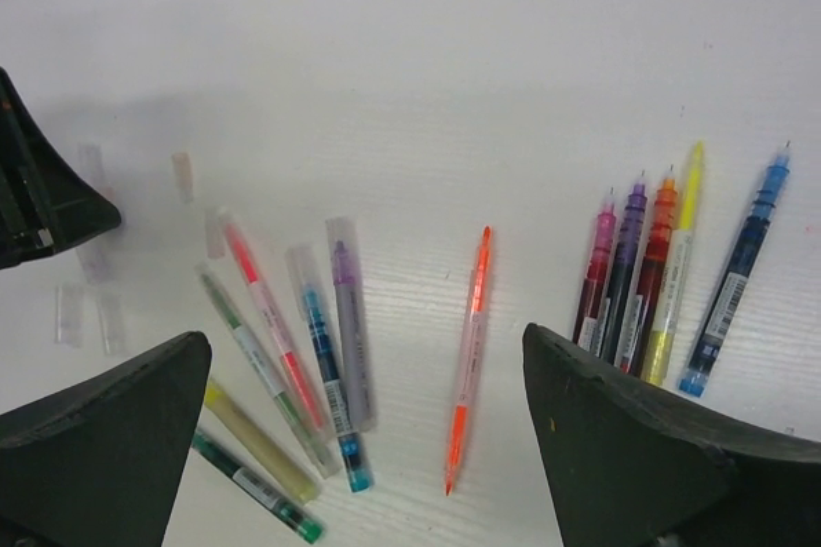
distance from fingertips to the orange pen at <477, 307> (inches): 5.7
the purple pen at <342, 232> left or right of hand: left
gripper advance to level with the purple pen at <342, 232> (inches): 5.5
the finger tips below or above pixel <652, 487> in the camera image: above
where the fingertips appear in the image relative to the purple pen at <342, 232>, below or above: below
